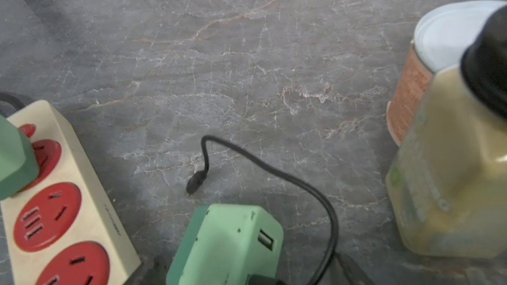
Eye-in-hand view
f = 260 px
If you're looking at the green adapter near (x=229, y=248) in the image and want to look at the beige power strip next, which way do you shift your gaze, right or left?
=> Left
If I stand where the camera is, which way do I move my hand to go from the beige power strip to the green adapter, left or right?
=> Right
